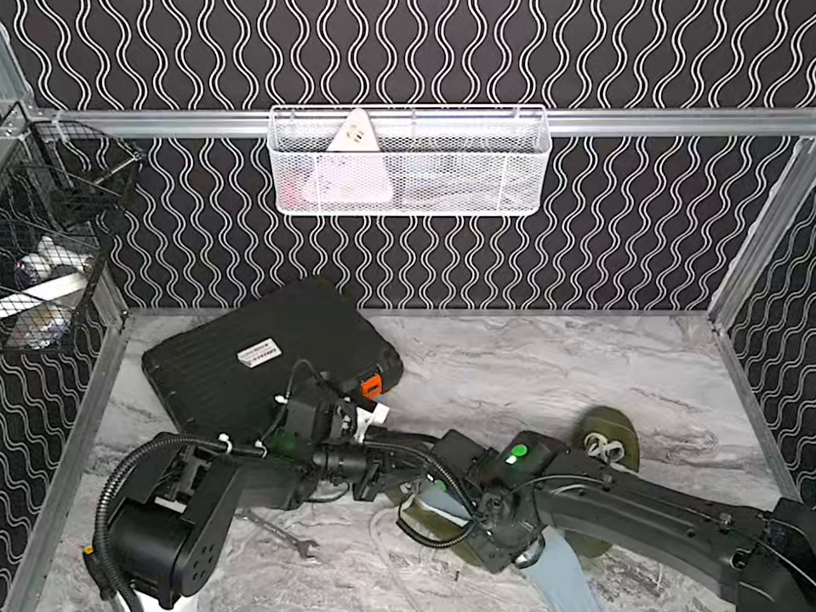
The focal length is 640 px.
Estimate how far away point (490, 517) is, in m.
0.617
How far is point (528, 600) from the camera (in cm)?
88.4
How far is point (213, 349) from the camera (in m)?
1.079
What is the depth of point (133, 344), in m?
1.190
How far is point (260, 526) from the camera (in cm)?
95.4
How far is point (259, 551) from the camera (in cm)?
93.2
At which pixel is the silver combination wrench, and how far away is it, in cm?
(304, 545), 93.1 cm
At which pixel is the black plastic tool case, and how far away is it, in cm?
(233, 372), 105.8 cm
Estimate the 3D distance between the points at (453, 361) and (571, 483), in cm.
62.2
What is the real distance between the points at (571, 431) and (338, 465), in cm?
44.1
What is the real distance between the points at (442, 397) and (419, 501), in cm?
25.2
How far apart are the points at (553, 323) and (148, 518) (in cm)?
88.6
